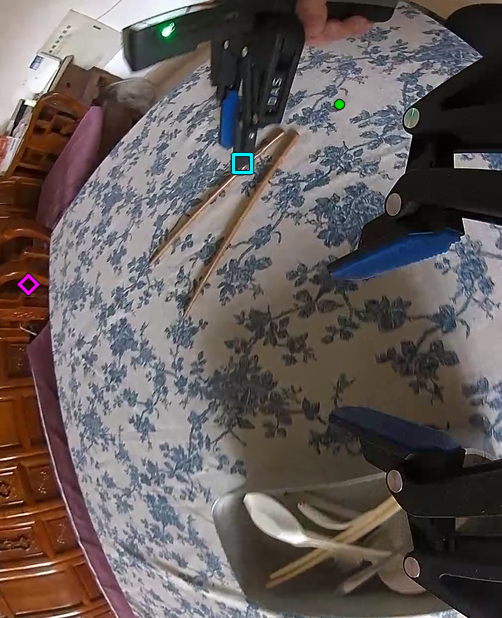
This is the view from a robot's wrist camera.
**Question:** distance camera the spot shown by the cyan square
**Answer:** 25.5cm

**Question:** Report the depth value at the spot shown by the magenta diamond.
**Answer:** 69.7cm

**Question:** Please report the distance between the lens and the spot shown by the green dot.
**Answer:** 22.7cm

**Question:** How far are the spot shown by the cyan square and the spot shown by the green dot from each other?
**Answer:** 10.8cm

